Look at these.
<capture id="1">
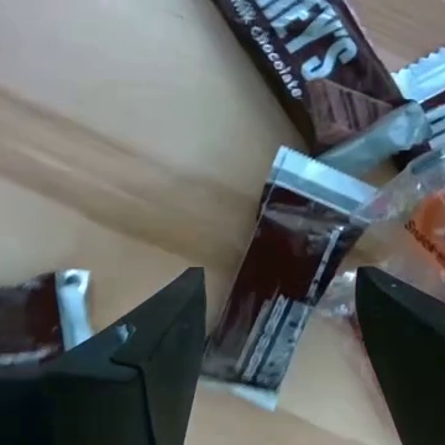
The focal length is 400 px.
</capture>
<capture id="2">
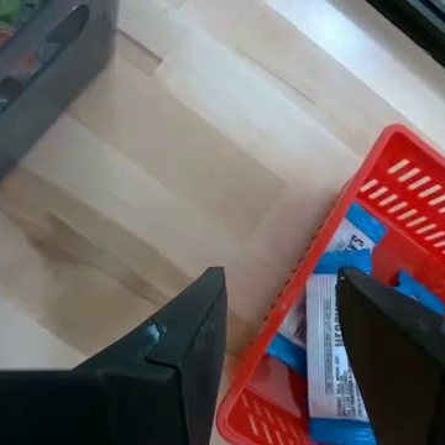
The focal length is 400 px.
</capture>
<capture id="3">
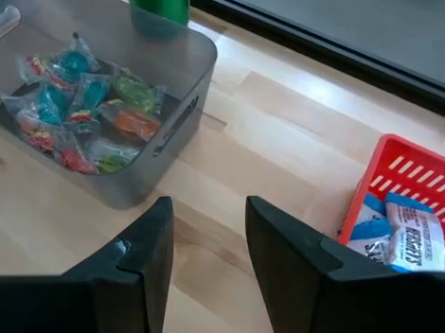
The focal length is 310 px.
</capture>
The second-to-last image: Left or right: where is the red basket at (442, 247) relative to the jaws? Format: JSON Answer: {"estimate": "right"}
